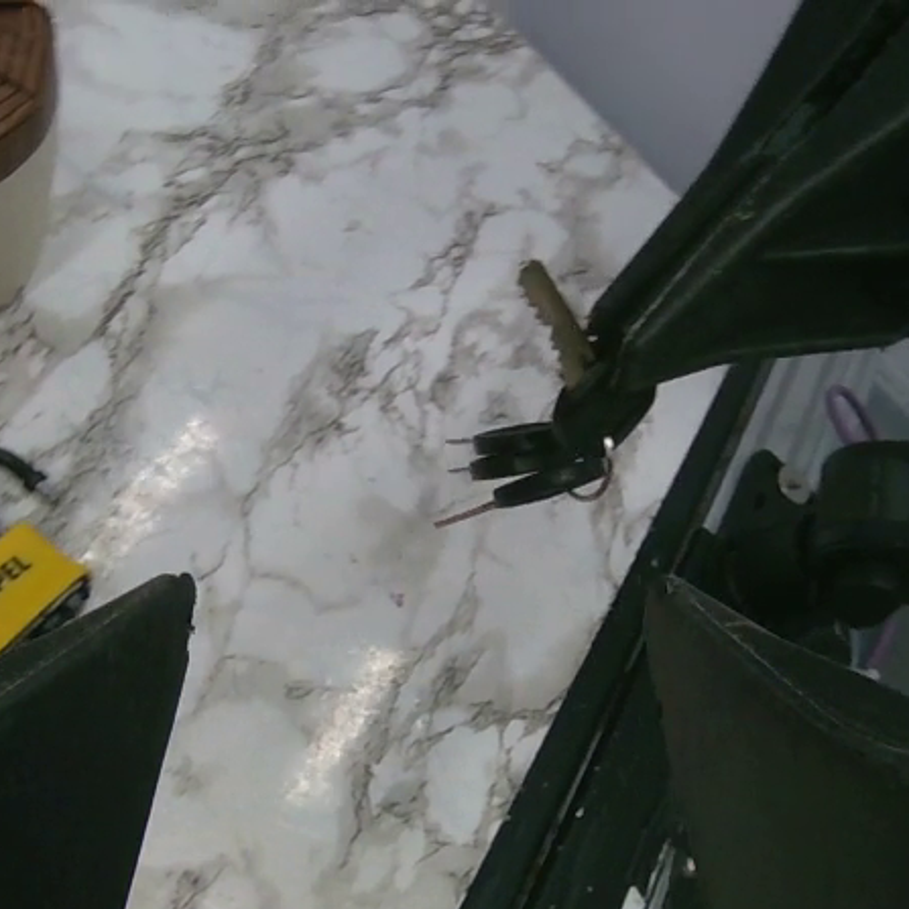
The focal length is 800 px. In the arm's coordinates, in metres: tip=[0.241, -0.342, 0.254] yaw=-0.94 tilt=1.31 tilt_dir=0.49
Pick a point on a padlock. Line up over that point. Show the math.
Padlock: pixel (23, 588)
Where the gripper would land: (190, 730)
Error right in the picture ≈ -0.074 m
Error up in the picture ≈ 0.046 m
Picture right, in the arm's axes = (cos(yaw), sin(yaw)) = (cos(-0.94), sin(-0.94)) = (0.590, -0.808)
Picture up, in the arm's axes = (-sin(yaw), cos(yaw)) = (0.808, 0.590)
Move = error right * picture right + error up * picture up = -0.074 * (0.590, -0.808) + 0.046 * (0.808, 0.590) = (-0.006, 0.087) m
New position = tip + move = (0.241, -0.342) + (-0.006, 0.087) = (0.235, -0.255) m
Distance to move = sqrt((-0.006)^2 + 0.087^2) = 0.087 m
Lined up before moving (within 0.02 m)? 0.087 >= 0.02, so no
